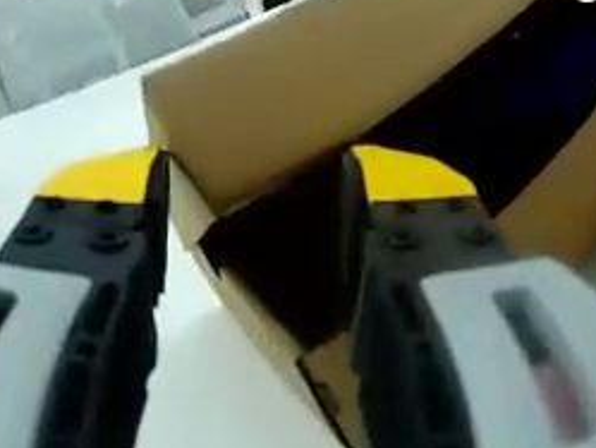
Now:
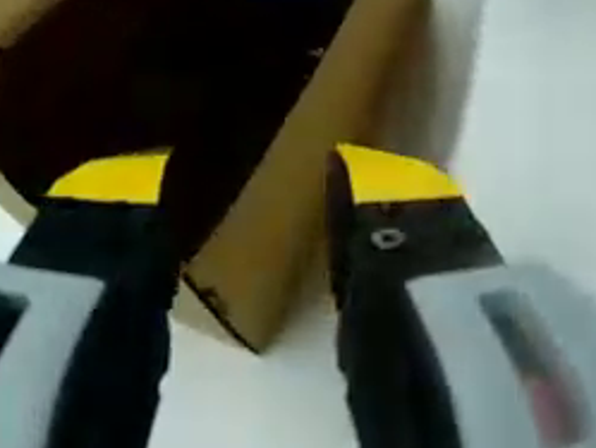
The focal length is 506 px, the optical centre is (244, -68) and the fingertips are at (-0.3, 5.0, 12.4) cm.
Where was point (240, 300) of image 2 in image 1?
[348, 403]
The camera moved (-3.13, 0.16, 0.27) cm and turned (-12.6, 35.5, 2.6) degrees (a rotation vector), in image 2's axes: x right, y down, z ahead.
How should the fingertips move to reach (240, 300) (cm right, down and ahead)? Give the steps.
Same point in image 1: (348, 403)
Lens distortion: too large to triangulate
Estimated depth ≈ 14.4 cm
Right of the camera ≈ -0.2 cm
Down from the camera ≈ 13.0 cm
From the fingertips = (right, down, depth) - fingertips = (-0.2, 13.0, 14.4) - (-0.3, 5.0, 12.4) = (0.1, 8.0, 2.0) cm
If I closed now, would that point be between the fingertips? no
